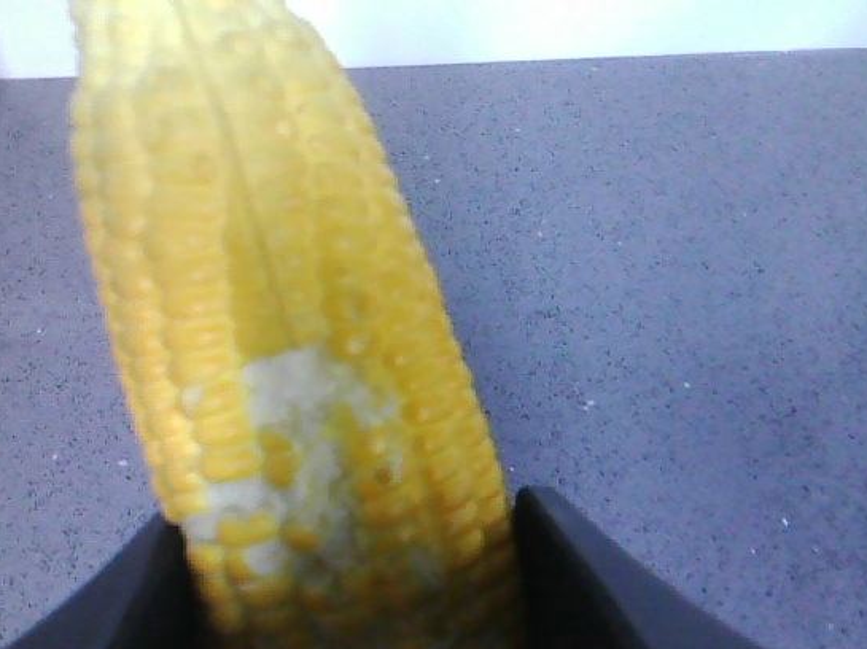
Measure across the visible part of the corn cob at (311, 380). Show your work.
Real size ≈ 4.3 cm
Edges: (137, 432), (455, 339)
Apparent size = sqrt((455 - 137)^2 + (432 - 339)^2) = 331 px
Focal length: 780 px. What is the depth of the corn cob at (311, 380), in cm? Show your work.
Depth = focal length * real size / apparent size = 780 * 4.3 / 331 = 10.1 cm
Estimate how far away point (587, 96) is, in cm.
53.6
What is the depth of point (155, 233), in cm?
9.4
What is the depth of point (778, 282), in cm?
45.2
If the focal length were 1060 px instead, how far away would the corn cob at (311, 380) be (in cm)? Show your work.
Depth = focal length * real size / apparent size = 1060 * 4.3 / 331 = 13.8 cm
